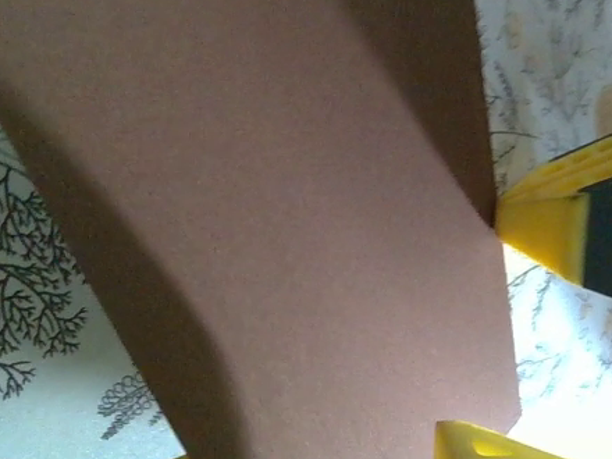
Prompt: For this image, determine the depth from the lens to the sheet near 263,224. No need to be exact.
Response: 0.14 meters

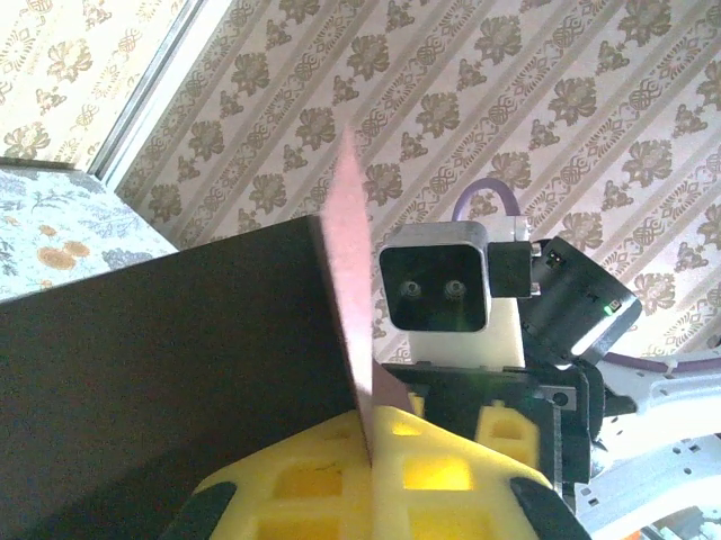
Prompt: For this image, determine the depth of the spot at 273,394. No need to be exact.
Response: 0.08 meters

